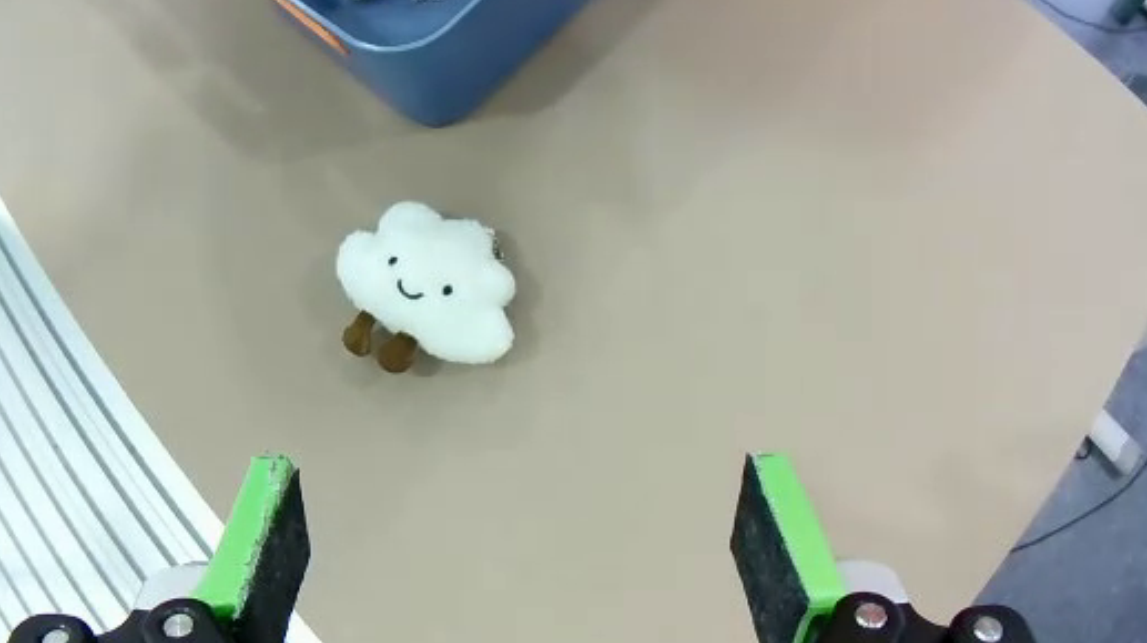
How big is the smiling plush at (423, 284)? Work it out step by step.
Actual size ≈ 8.6 cm
Endpoints: (347, 292), (511, 276)
Apparent size = √((511 − 347)² + (292 − 276)²) = 165 px
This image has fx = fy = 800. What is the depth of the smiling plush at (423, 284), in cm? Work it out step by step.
Distance from the camera = focal length × actual size ÷ apparent size = 800 × 8.6 ÷ 165 = 41.7 cm
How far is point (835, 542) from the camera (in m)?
0.368
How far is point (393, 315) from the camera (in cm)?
40.8
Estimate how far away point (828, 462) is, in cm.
38.1
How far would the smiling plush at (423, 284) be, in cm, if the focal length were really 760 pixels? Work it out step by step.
Distance from the camera = focal length × actual size ÷ apparent size = 760 × 8.6 ÷ 165 = 39.6 cm
